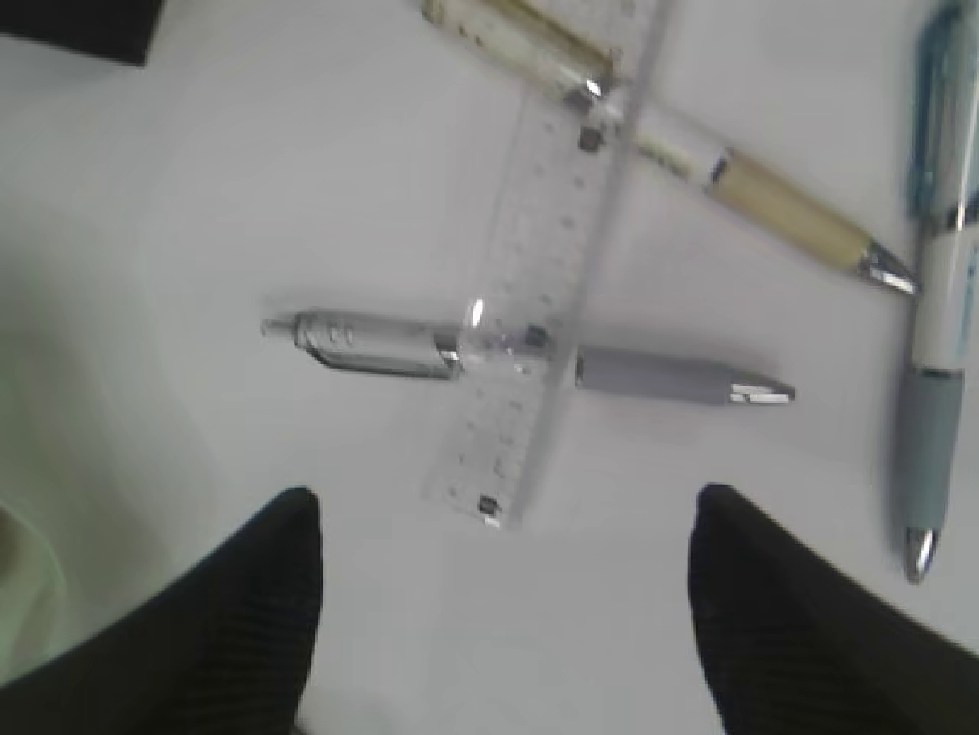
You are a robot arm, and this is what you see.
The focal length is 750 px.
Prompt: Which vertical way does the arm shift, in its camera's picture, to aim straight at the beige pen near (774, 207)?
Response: Up.

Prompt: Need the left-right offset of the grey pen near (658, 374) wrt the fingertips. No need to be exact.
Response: 41 millimeters to the right.

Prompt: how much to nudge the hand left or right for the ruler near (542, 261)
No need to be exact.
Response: 11 millimeters to the right.

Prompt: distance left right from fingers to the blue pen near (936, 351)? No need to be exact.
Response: 102 millimeters to the right.

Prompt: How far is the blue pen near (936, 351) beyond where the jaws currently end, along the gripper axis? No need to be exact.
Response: 65 millimeters.

